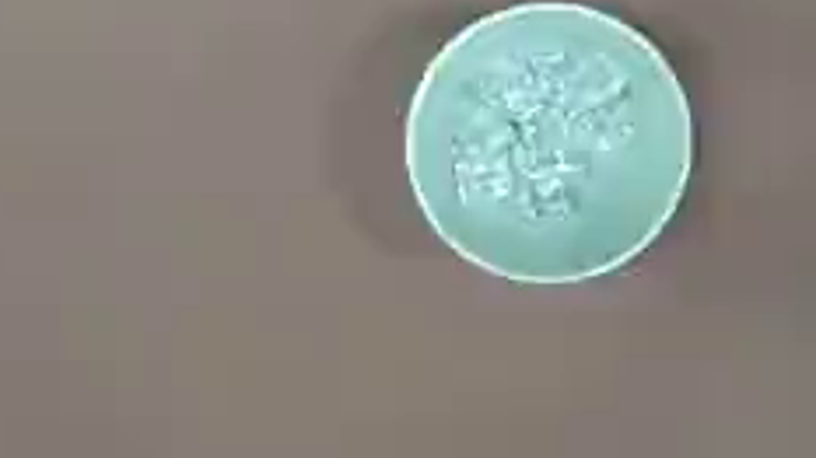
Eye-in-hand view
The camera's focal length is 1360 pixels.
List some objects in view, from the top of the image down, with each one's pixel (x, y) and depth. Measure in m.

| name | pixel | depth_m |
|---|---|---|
| green cup | [548, 141] | 0.611 |
| light green bowl | [628, 197] | 0.612 |

